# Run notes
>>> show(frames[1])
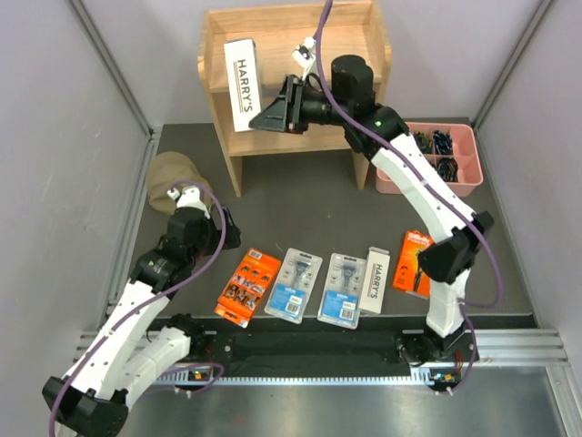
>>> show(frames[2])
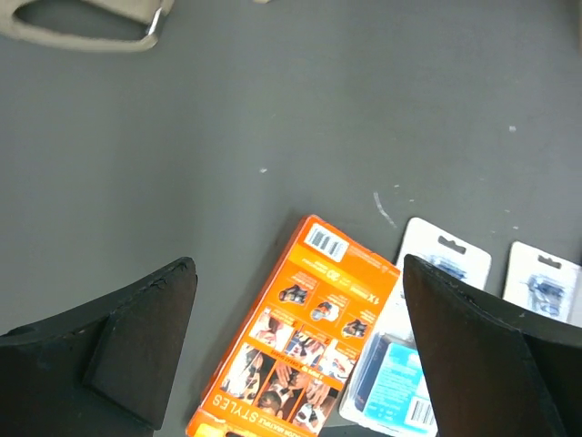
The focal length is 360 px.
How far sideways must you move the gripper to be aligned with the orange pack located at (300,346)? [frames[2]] Right 3 mm.
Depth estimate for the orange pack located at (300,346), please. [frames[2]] 288 mm.
